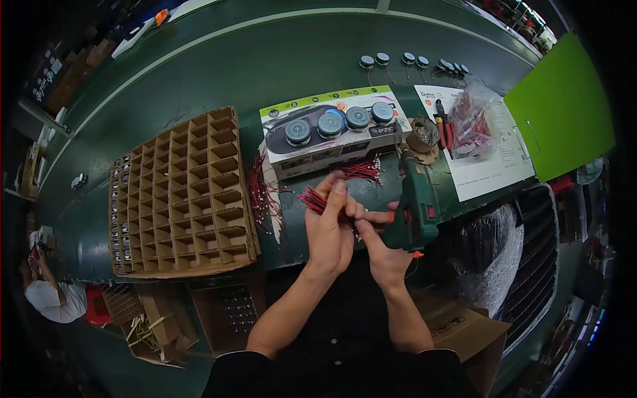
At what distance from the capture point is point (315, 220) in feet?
0.936

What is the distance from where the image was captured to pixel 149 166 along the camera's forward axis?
36.6 centimetres

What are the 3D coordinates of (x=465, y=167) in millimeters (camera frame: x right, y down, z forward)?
(439, -92, 451)

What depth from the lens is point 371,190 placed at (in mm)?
447

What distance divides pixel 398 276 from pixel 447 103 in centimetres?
55.4

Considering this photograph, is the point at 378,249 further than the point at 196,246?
No

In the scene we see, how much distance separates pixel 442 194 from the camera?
44.2 cm

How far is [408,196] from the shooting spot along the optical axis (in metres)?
0.232

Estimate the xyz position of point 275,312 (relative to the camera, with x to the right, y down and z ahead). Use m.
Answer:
(-0.062, 0.196, 0.310)

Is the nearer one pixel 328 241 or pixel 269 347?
pixel 328 241

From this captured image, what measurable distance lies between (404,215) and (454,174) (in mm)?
351

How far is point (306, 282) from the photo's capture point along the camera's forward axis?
0.930 ft

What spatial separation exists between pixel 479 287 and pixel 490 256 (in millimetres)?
139

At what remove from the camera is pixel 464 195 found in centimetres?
43.8

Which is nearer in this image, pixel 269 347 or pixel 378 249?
pixel 378 249

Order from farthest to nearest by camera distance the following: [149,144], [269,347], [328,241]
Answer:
[149,144] > [269,347] > [328,241]

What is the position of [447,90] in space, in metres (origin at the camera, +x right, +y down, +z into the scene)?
(0.465, -0.371, 0.502)

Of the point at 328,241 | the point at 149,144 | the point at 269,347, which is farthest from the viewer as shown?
the point at 149,144

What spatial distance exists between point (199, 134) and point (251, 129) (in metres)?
0.137

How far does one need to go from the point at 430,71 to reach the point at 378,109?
0.452 meters

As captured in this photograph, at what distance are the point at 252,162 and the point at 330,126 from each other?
212 millimetres

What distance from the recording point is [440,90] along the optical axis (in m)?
0.497

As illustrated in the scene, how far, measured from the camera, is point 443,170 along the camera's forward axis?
1.478 feet
